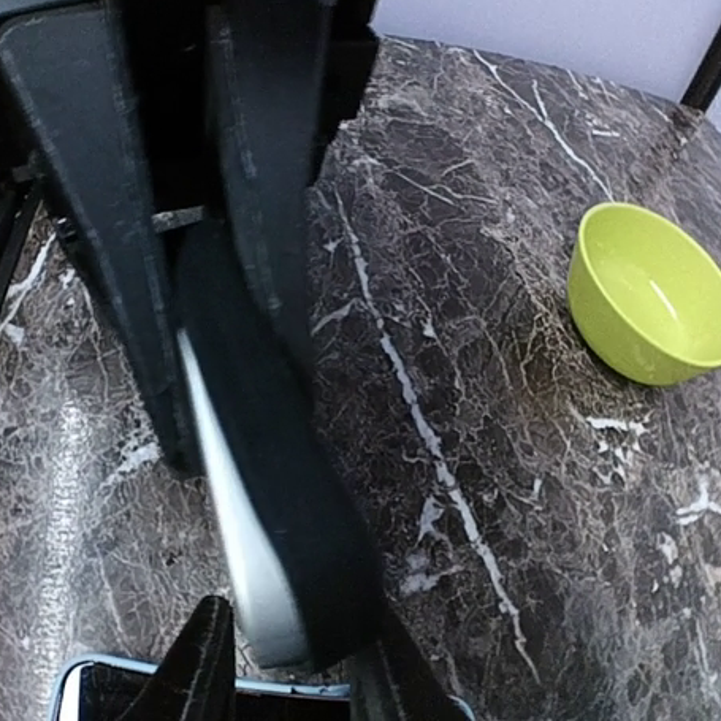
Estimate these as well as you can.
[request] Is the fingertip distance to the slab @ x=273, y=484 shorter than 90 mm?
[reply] yes
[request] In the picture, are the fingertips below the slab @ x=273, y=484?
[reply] yes
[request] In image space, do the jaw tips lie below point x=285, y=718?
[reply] no
